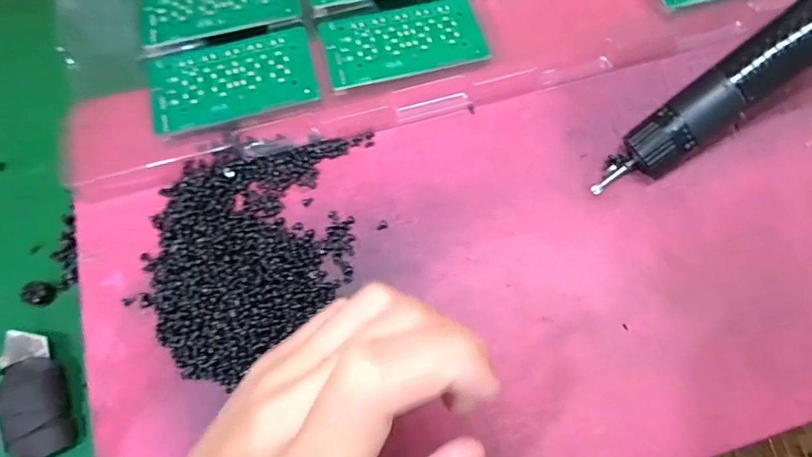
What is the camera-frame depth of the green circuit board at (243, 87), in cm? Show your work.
Opposite edges: (150, 100), (313, 65)
Actual size parallel to the image plane: about 11.0 cm
Apparent size = sqrt((313 - 150)^2 + (100 - 65)^2) = 167 px
Focal length: about 480 px
Depth = focal length * actual size / apparent size = 480 * 11.0 / 167 = 31.6 cm
